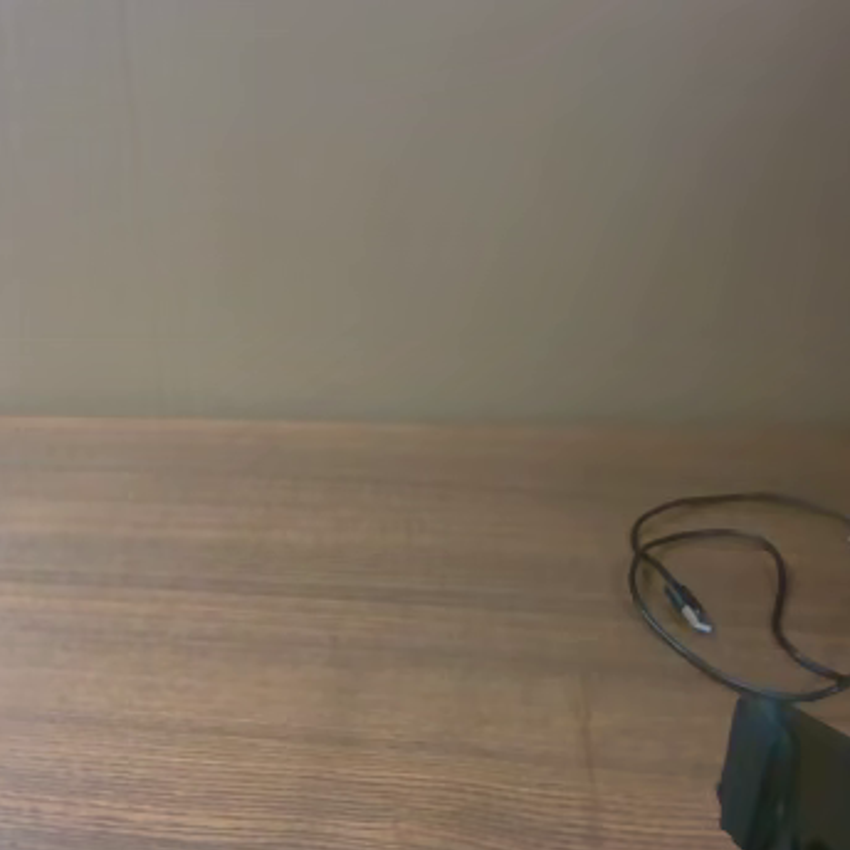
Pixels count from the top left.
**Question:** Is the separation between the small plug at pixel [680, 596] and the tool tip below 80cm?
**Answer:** yes

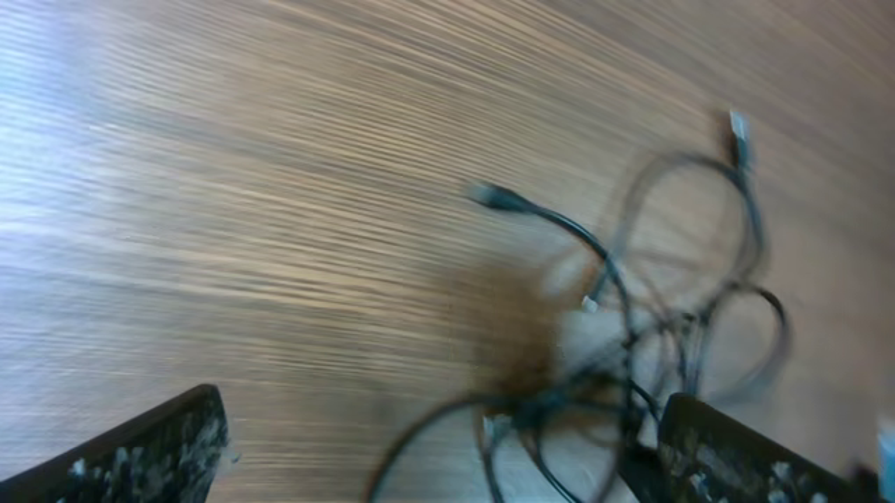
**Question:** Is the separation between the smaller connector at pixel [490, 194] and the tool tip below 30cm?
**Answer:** yes

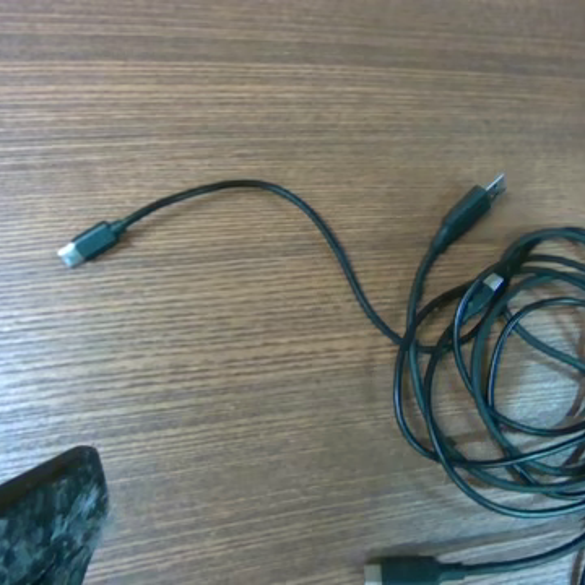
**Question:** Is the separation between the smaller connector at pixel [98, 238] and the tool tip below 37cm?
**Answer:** yes

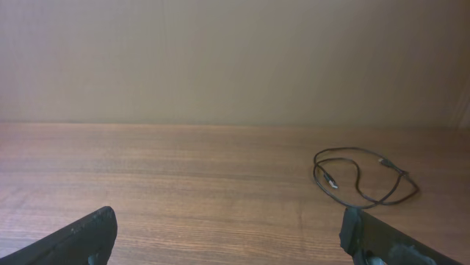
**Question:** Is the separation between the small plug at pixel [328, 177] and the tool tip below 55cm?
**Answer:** yes

